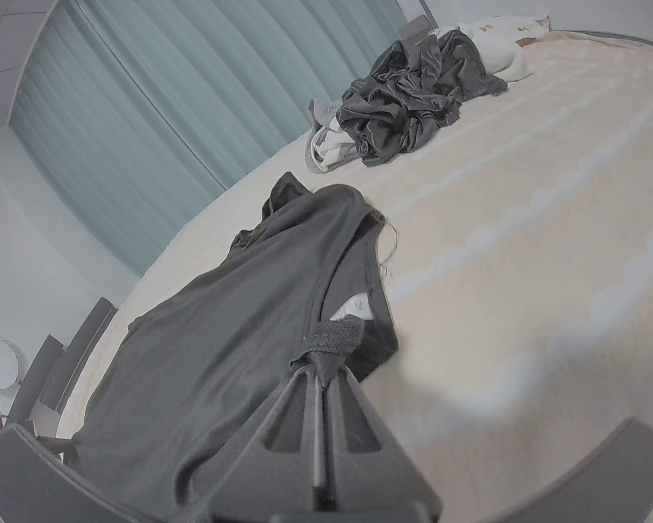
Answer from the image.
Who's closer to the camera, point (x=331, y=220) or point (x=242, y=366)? point (x=242, y=366)
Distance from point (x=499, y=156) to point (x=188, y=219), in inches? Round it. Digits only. 81
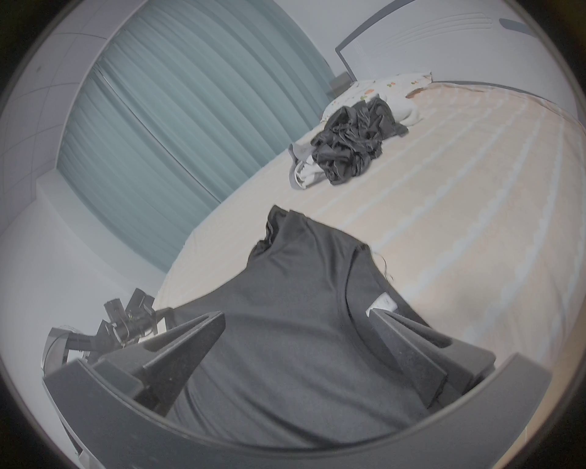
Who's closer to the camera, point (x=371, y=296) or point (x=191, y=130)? point (x=371, y=296)
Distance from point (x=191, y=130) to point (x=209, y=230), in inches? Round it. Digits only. 42
